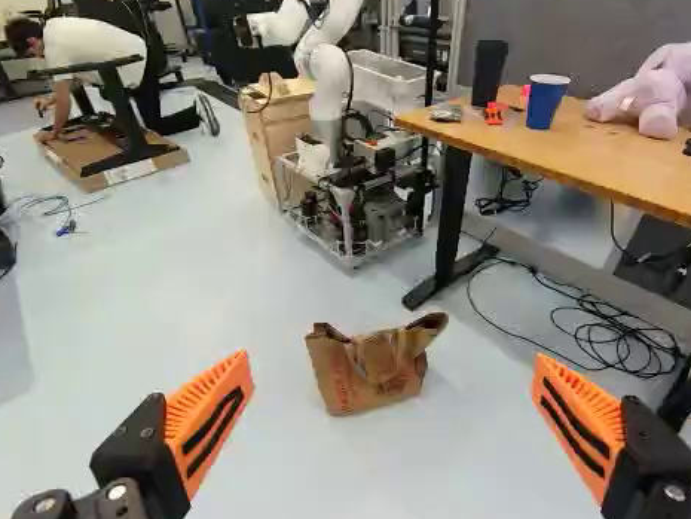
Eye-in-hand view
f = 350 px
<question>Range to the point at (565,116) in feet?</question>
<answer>The point at (565,116) sits about 3.1 ft away.</answer>
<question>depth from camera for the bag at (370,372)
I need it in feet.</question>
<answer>It's about 3.1 ft away.</answer>
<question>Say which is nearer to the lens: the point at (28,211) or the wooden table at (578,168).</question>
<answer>The wooden table at (578,168) is closer to the camera.</answer>
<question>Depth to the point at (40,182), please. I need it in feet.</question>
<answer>Around 8.4 ft.</answer>
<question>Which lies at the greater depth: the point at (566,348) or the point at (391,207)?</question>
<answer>The farther one is the point at (391,207).</answer>
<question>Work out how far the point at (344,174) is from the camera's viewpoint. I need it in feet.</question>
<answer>About 4.6 ft from the camera.</answer>
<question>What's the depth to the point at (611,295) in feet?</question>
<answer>4.2 ft or so.</answer>
